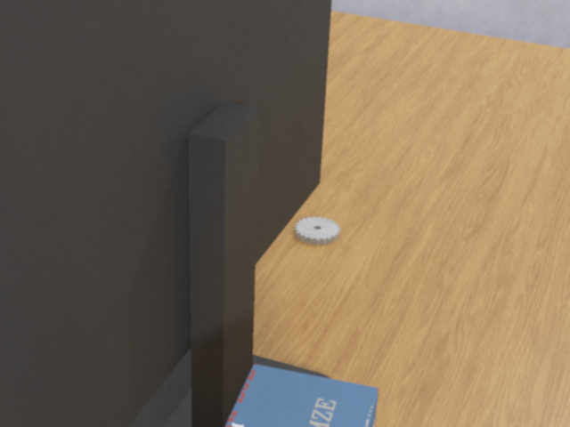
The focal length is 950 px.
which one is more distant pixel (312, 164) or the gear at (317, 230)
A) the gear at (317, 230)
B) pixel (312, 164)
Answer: A
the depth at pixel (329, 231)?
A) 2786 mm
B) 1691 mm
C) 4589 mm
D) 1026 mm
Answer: D
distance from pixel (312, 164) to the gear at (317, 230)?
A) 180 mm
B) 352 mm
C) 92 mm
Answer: A
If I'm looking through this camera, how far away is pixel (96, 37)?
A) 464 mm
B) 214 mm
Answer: A
